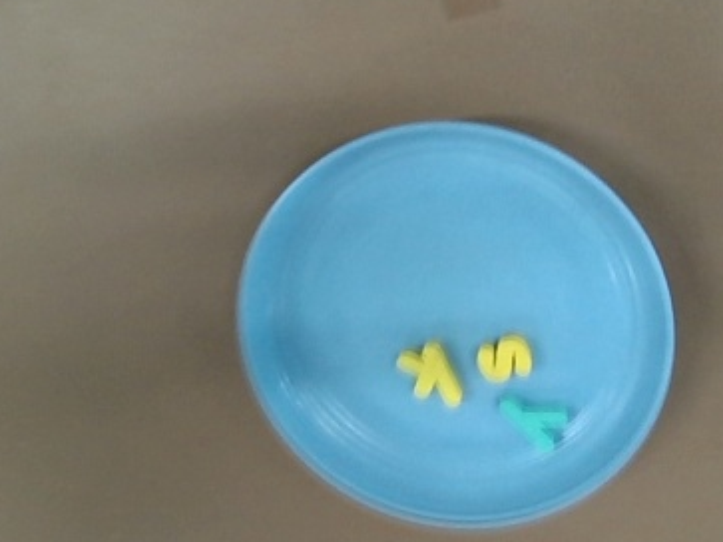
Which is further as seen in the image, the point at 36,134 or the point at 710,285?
the point at 36,134

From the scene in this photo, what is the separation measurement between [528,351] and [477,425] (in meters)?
0.05

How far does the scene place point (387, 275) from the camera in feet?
1.19

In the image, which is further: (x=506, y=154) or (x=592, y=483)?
(x=592, y=483)

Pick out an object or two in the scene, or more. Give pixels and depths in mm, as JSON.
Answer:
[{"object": "blue plate", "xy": [389, 254], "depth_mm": 359}]

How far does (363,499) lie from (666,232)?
0.642 feet

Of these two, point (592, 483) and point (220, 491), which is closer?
point (592, 483)

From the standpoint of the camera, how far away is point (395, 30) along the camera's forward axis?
333 mm

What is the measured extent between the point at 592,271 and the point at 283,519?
22.2 centimetres

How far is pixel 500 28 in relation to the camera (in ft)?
1.06

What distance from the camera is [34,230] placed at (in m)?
0.41

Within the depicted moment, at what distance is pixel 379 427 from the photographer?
0.39 m

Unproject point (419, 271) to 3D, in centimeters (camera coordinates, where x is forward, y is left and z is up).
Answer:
(35.9, -2.7, -0.1)

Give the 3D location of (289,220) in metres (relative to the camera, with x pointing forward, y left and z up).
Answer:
(0.351, 0.032, 0.023)

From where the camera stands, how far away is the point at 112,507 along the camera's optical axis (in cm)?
45.8

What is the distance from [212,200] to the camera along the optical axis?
0.38 m

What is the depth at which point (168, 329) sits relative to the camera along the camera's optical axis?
40.9 centimetres

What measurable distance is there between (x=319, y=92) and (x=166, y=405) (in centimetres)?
19.3
